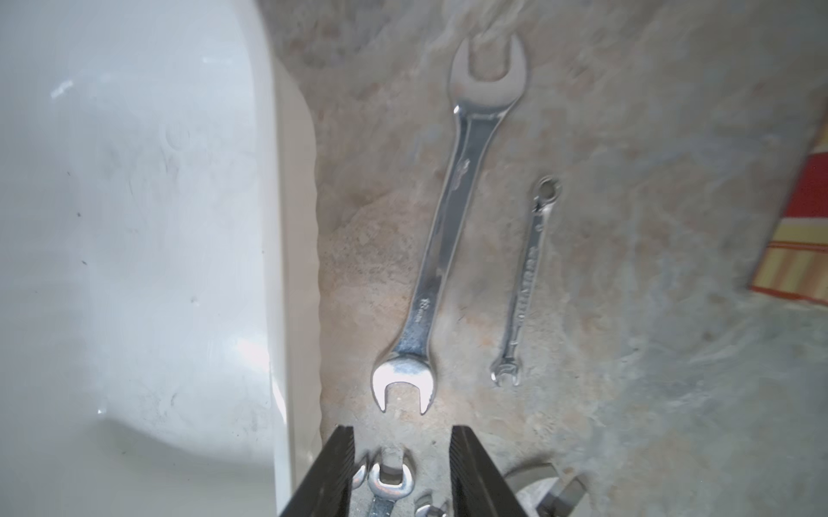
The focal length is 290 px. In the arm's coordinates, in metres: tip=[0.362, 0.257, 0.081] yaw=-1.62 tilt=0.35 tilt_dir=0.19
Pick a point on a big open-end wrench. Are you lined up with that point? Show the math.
Big open-end wrench: at (449, 225)
Spot straight below the gripper: (417, 349)
Gap right in the picture ≈ 0.016 m
Gap up in the picture ≈ 0.064 m
Picture right, in the arm's axes = (cos(yaw), sin(yaw)) = (cos(-1.62), sin(-1.62)) = (-0.049, -0.999)
Picture up, in the arm's axes = (-sin(yaw), cos(yaw)) = (0.999, -0.049)
Move = gap right * picture right + gap up * picture up = 0.016 * (-0.049, -0.999) + 0.064 * (0.999, -0.049) = (0.063, -0.019) m
Goal = tip + move = (0.362, 0.257) + (0.063, -0.019) = (0.425, 0.238) m
Length of the move = sqrt(0.063^2 + (-0.019)^2) = 0.066 m
Lined up (within 0.02 m)? 0.066 >= 0.02, so no
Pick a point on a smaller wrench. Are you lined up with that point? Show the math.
Smaller wrench: at (527, 283)
Spot straight below the gripper: (417, 349)
Gap right in the picture ≈ 0.055 m
Gap up in the picture ≈ 0.037 m
Picture right, in the arm's axes = (cos(yaw), sin(yaw)) = (cos(-1.62), sin(-1.62)) = (-0.049, -0.999)
Picture up, in the arm's axes = (-sin(yaw), cos(yaw)) = (0.999, -0.049)
Move = gap right * picture right + gap up * picture up = 0.055 * (-0.049, -0.999) + 0.037 * (0.999, -0.049) = (0.034, -0.057) m
Goal = tip + move = (0.362, 0.257) + (0.034, -0.057) = (0.396, 0.200) m
Length of the move = sqrt(0.034^2 + (-0.057)^2) = 0.066 m
Lined up (within 0.02 m)? 0.066 >= 0.02, so no
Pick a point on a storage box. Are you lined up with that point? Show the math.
Storage box: at (134, 225)
Spot straight below the gripper: (417, 349)
Gap right in the picture ≈ -0.157 m
Gap up in the picture ≈ 0.063 m
Picture right, in the arm's axes = (cos(yaw), sin(yaw)) = (cos(-1.62), sin(-1.62)) = (-0.049, -0.999)
Picture up, in the arm's axes = (-sin(yaw), cos(yaw)) = (0.999, -0.049)
Move = gap right * picture right + gap up * picture up = -0.157 * (-0.049, -0.999) + 0.063 * (0.999, -0.049) = (0.071, 0.154) m
Goal = tip + move = (0.362, 0.257) + (0.071, 0.154) = (0.433, 0.411) m
Length of the move = sqrt(0.071^2 + 0.154^2) = 0.170 m
Lined up (within 0.02 m)? 0.170 >= 0.02, so no
